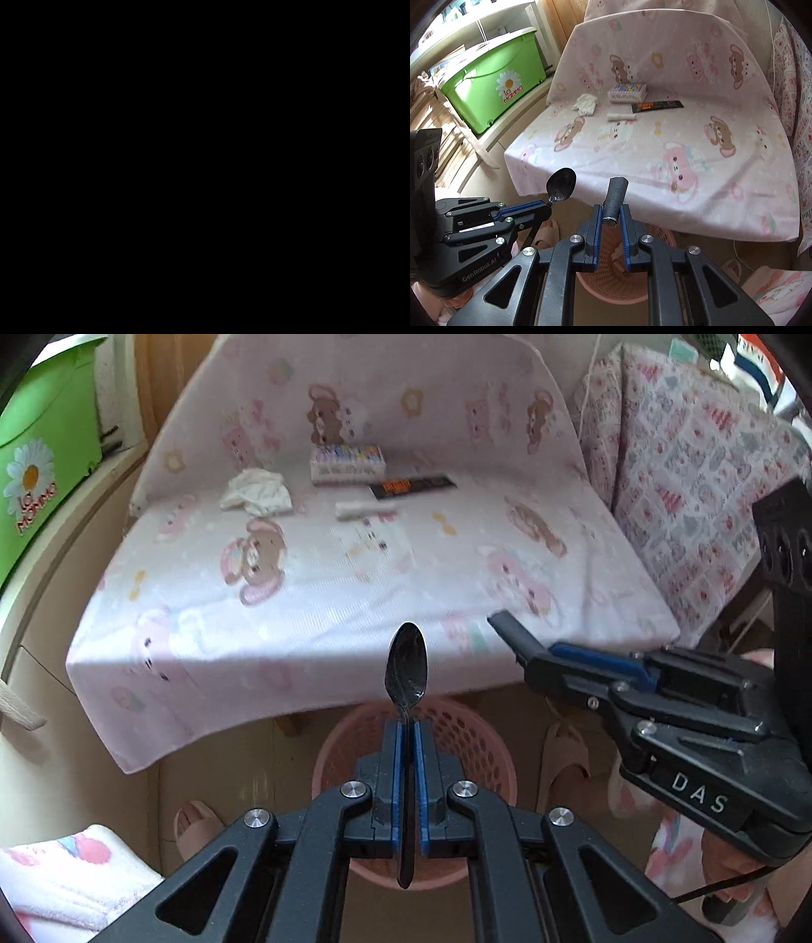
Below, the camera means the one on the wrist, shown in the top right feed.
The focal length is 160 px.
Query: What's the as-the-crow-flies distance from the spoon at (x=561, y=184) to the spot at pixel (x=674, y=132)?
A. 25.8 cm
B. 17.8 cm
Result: B
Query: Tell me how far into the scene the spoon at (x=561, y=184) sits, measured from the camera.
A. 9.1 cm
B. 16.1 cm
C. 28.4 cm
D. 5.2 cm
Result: B
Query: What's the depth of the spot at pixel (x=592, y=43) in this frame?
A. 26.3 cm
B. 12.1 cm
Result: A
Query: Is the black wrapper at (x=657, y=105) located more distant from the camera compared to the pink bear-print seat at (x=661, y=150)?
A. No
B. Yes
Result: B
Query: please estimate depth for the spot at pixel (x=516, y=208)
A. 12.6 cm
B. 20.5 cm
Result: A
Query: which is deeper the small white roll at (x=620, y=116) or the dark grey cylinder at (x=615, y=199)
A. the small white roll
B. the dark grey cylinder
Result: A
